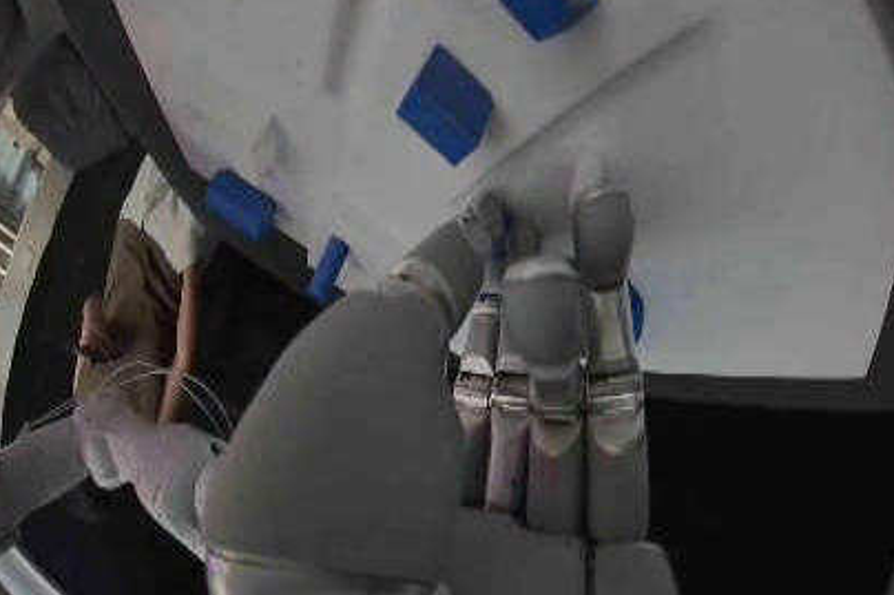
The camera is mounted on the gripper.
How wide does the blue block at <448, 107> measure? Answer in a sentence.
It measures about 20 mm.
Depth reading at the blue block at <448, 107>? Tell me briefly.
64 mm from the camera.
